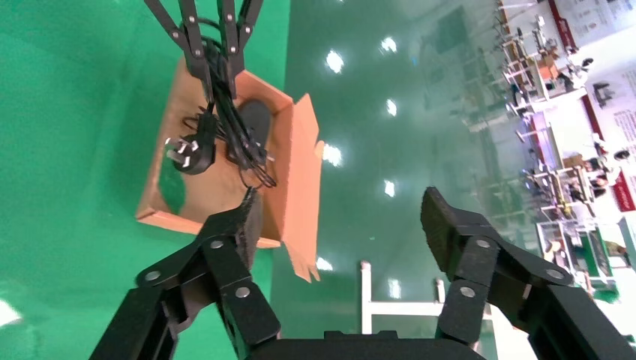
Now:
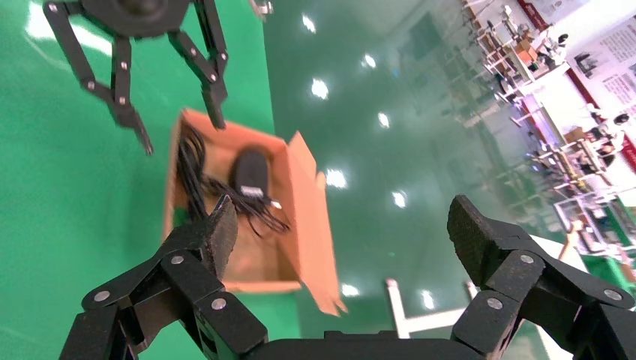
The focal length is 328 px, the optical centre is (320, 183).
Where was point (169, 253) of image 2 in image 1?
on the gripper
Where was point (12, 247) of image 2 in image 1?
out of view
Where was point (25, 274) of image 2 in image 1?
out of view
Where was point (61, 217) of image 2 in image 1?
out of view
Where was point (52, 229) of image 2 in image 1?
out of view
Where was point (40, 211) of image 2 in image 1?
out of view
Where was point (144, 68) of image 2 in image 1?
out of view
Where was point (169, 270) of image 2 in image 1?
on the gripper
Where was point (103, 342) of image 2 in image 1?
on the gripper
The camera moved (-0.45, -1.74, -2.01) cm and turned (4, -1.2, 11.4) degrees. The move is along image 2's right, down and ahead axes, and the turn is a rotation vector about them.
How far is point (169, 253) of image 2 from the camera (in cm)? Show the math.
In image 1: it moves with the camera, so can't triangulate
Depth by eye ≈ 10.2 cm
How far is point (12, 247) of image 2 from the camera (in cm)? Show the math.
In image 1: out of view, so can't triangulate
Depth by eye ≈ 32.3 cm
